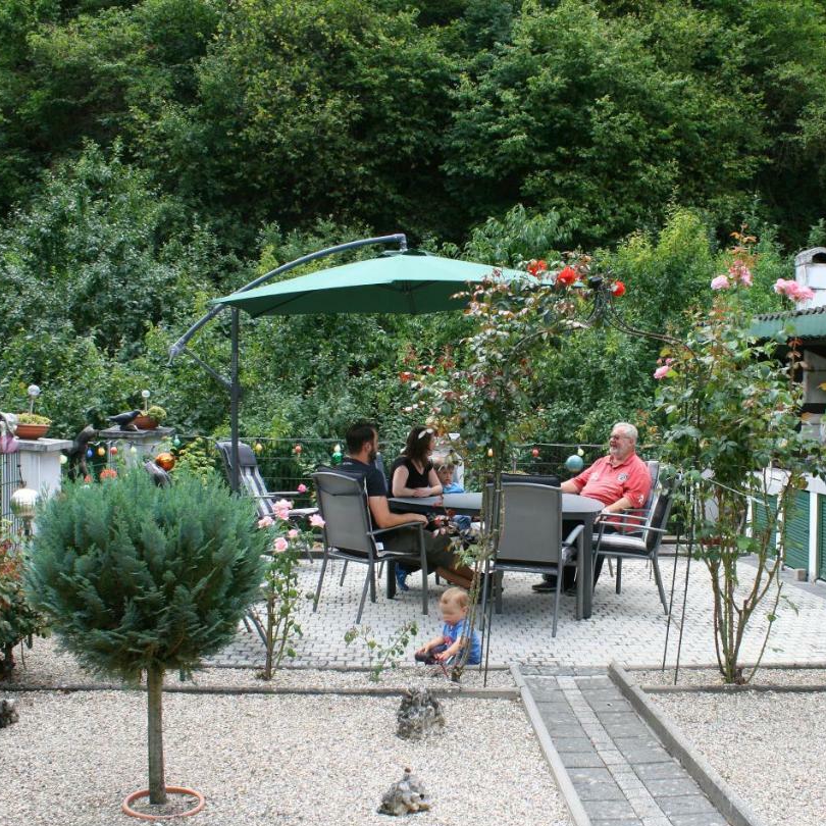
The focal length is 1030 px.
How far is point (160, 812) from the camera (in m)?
3.617
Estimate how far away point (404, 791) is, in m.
3.613
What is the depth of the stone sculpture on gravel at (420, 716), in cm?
443.4
